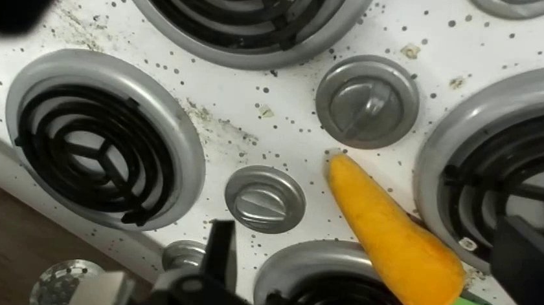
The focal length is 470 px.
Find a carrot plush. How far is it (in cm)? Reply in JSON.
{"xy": [397, 239], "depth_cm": 27.0}
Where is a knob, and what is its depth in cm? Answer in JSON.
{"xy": [367, 102], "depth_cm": 23.7}
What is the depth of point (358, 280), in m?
0.32
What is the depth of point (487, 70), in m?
0.23
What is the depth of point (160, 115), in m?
0.28
